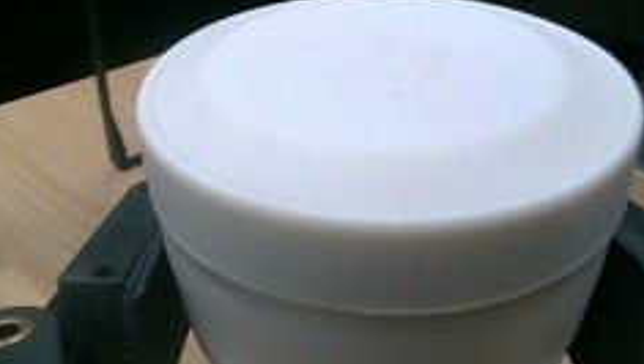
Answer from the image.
1. What distance separates the point at (302, 78) from the camera?
Approx. 7.2 centimeters
2. Depth of the point at (1, 280) from the viewer?
Approx. 31.8 centimeters
3. What's the straight distance from the point at (302, 78) over to the point at (415, 67)?
Approx. 1.4 centimeters
4. Camera-to-point at (579, 110) range?
Approx. 6.6 centimeters
5. What distance is there between the point at (201, 264) and the point at (431, 108)?
Approx. 3.0 centimeters
6. I'd like the distance from the camera to the point at (201, 264).
Approx. 6.3 centimeters
7. Give me the range from the camera to the point at (431, 108).
Approx. 6.6 centimeters
8. distance from camera to the point at (204, 192)?
Approx. 5.7 centimeters
